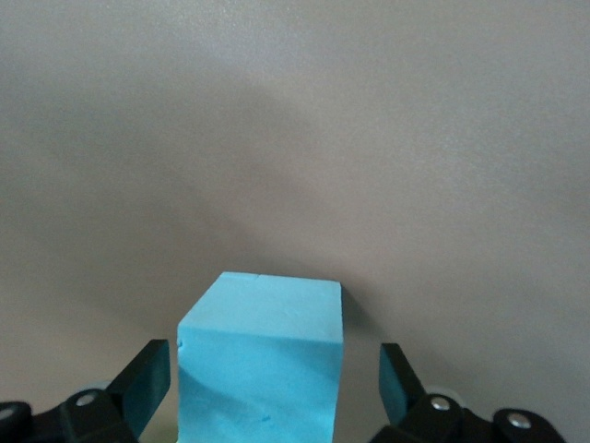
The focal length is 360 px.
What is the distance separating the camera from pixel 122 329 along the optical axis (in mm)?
198

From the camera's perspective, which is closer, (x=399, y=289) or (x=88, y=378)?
(x=399, y=289)

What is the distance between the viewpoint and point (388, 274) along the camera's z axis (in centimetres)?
17.7

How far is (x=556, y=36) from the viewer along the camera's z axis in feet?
0.485

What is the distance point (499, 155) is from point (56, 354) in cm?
25.8

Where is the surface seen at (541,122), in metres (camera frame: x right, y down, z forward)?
(0.107, -0.045, 0.156)

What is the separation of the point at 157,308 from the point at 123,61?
4.90 inches

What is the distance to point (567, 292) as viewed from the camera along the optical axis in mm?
172

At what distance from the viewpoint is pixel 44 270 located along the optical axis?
19.3 centimetres

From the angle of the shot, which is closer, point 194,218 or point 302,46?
point 302,46

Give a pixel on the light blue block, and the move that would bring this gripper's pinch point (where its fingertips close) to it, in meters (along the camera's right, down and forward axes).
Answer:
[260,365], offset (-0.003, -0.013, -0.038)

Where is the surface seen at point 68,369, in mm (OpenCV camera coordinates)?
(-134, 84, 207)

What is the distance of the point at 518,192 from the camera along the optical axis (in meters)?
0.163

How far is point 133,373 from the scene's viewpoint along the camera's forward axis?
121 mm

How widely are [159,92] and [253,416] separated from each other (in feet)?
0.478

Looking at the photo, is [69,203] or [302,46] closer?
[302,46]

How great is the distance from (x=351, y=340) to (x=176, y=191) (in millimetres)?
117

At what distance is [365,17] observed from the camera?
152mm
